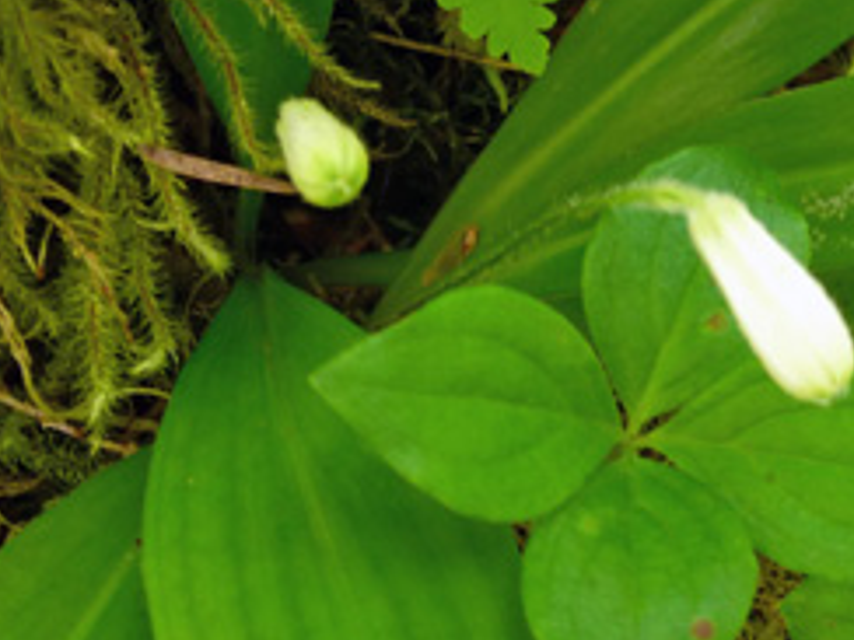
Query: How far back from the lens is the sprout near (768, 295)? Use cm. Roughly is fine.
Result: Approximately 14 cm.
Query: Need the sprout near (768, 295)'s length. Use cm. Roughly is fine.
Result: Best guess, 2 cm.
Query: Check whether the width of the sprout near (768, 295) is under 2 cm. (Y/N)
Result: Y
